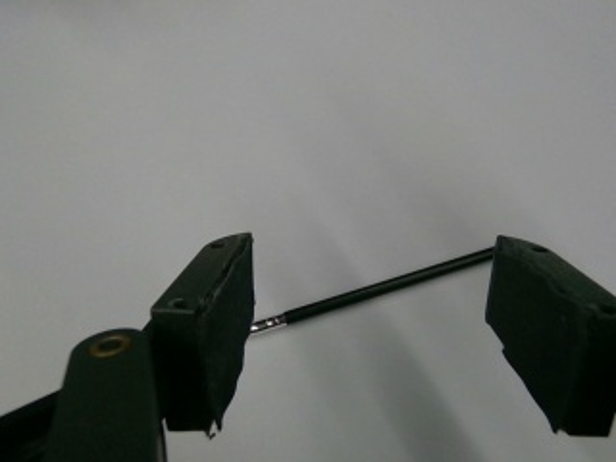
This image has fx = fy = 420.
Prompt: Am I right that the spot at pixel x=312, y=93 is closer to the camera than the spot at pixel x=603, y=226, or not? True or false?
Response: False

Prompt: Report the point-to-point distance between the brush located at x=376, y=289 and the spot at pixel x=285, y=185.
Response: 0.068 m

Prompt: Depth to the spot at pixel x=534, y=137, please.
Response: 0.209 m

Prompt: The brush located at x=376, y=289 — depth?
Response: 0.180 m

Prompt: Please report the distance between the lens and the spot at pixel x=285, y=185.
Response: 0.207 m

